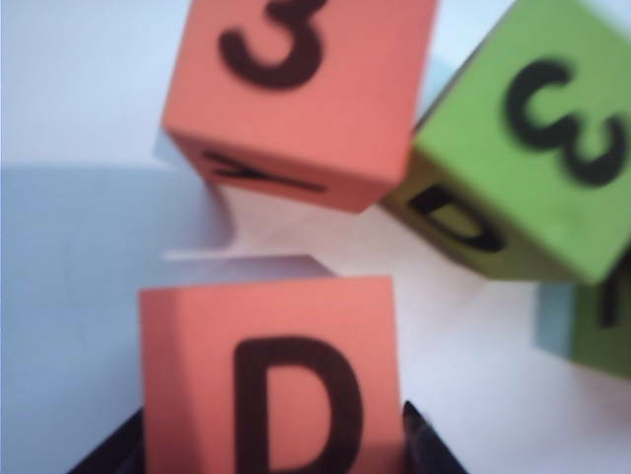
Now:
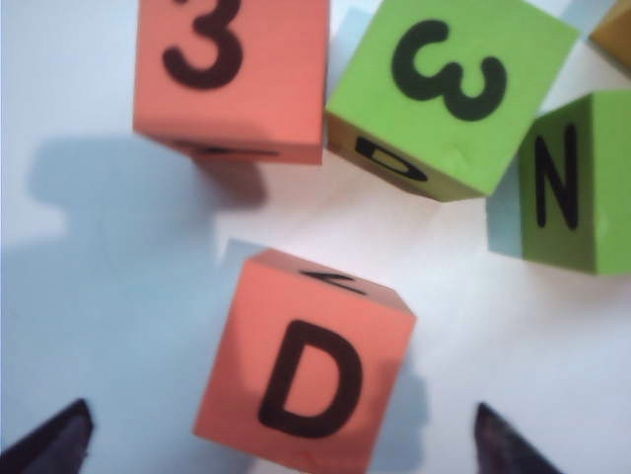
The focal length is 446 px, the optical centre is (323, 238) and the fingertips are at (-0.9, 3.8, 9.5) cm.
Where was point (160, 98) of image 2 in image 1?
[205, 89]
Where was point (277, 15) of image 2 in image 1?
[373, 18]
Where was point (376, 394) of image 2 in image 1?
out of view
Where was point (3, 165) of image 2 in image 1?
out of view
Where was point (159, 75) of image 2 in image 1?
[210, 60]
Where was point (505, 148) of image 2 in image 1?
[617, 229]
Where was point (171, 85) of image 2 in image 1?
[223, 76]
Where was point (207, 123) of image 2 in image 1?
[260, 133]
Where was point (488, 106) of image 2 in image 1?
[604, 176]
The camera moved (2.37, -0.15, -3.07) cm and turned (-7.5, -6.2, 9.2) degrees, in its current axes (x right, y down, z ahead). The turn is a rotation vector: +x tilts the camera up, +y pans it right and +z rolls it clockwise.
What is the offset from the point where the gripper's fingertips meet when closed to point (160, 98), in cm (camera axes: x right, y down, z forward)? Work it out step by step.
Match in image 1: (205, 89)
Lens distortion: small
With the camera's turn undone = (205, 89) rotated by (7.5, 6.2, -9.2) degrees = (223, 44)
Disparity in x = 223 - 160 = 63 px
Pixels from centre = 223 - 323 = -100 px
Depth = (focal length * move right - pixels from centre * move ahead) / disparity = (446 * 2.37 - (-100) * (-3.07)) / 63 = (1057.02 - 307) / 63 = 750.02 / 63 = 11.9 cm
Right of the camera = (x - centre x) * depth / focal length = (160 - 323) * 11.9 / 446 = -4.3 cm
Down from the camera = (y - centre y) * depth / focal length = (98 - 238) * 11.9 / 446 = -3.7 cm
Offset = (right, down, depth) - fingertips = (-4.3, -3.7, 11.9) - (-0.9, 3.8, 9.5) = (-3.4, -7.5, 2.4) cm
Would the fingertips close on that exact spot? no
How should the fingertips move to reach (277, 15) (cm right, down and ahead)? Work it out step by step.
Match in image 1: (373, 18)
Lens distortion: small
With the camera's turn undone = (373, 18) rotated by (7.5, 6.2, -9.2) degrees = (384, -74)
Disparity in x = 384 - 277 = 107 px
Pixels from centre = 384 - 323 = 61 px
Depth = (focal length * move right - pixels from centre * move ahead) / disparity = (446 * 2.37 - 61 * (-3.07)) / 107 = (1057.02 - (-187.27)) / 107 = 1244.29 / 107 = 11.6 cm
Right of the camera = (x - centre x) * depth / focal length = (277 - 323) * 11.6 / 446 = -1.2 cm
Down from the camera = (y - centre y) * depth / focal length = (15 - 238) * 11.6 / 446 = -5.8 cm
Offset = (right, down, depth) - fingertips = (-1.2, -5.8, 11.6) - (-0.9, 3.8, 9.5) = (-0.3, -9.6, 2.1) cm
Would the fingertips close on that exact spot? no
